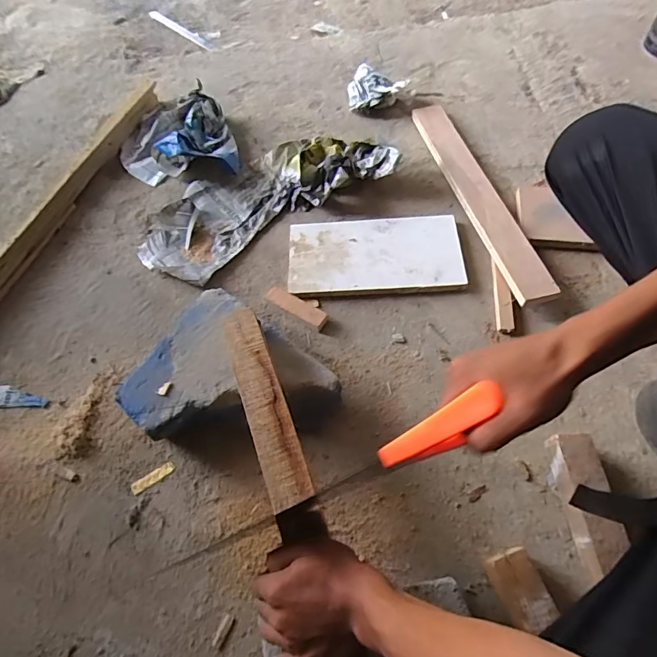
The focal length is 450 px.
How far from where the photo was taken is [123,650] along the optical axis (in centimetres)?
49.8

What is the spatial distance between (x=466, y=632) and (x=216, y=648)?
0.349 m

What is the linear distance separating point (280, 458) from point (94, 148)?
26.92 inches

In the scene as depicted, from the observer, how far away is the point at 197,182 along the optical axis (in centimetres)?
80.9

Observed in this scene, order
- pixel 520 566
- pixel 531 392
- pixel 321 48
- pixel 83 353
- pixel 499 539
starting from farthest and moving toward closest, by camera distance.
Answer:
pixel 321 48
pixel 83 353
pixel 499 539
pixel 520 566
pixel 531 392

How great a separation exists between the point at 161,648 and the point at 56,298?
0.529 metres

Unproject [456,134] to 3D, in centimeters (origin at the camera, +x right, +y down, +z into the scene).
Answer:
(23.9, -36.2, 84.1)

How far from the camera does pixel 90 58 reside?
3.403 feet

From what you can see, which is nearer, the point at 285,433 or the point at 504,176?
the point at 285,433

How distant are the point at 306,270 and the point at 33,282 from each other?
460 millimetres

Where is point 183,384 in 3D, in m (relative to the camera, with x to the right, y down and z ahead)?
(-0.181, 0.069, 0.562)

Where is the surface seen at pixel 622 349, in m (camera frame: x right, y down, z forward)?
(0.205, 0.015, 0.314)

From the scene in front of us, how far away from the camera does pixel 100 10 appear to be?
1155mm

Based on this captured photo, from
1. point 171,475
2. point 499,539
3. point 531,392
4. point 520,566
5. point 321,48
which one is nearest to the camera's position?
point 531,392

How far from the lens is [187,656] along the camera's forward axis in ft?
1.616

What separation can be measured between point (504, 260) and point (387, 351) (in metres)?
0.228

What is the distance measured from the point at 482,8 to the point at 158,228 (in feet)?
3.221

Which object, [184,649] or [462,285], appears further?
[462,285]

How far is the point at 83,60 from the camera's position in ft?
3.392

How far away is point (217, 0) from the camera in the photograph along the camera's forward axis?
3.838 feet

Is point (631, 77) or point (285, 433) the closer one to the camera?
point (285, 433)

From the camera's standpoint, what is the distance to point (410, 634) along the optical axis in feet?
0.965

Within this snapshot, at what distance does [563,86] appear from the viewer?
0.907 meters
